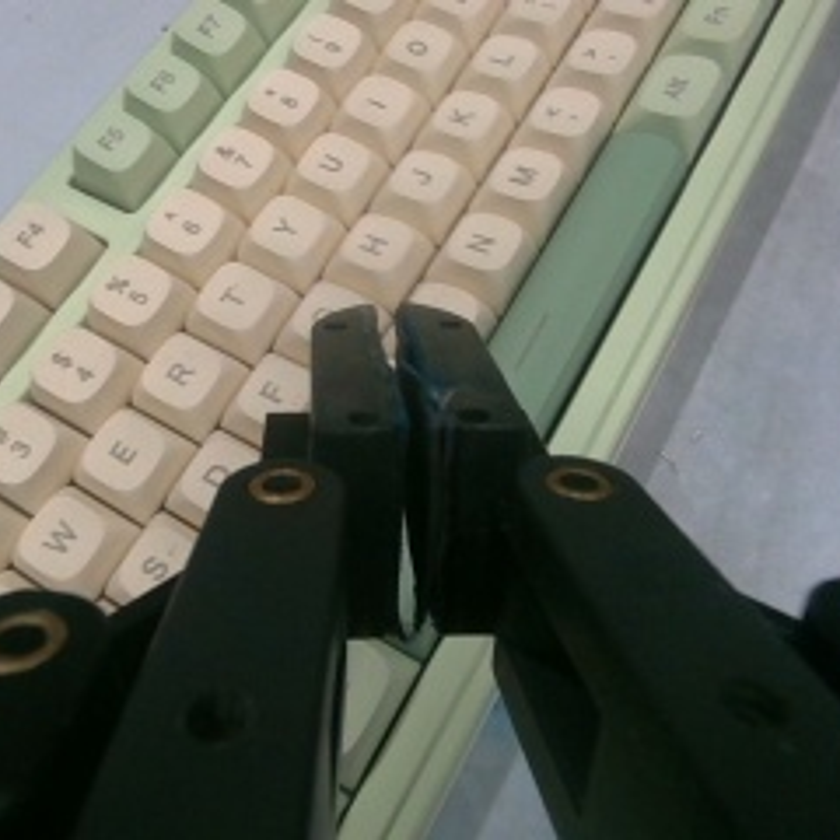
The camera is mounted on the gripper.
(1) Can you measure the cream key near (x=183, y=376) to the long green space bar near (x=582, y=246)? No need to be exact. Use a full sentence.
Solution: The 3D distance between the cream key and the long green space bar comes to 0.08 m.
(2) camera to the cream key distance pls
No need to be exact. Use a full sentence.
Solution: From the viewpoint of this photo, the cream key is 0.15 m away.
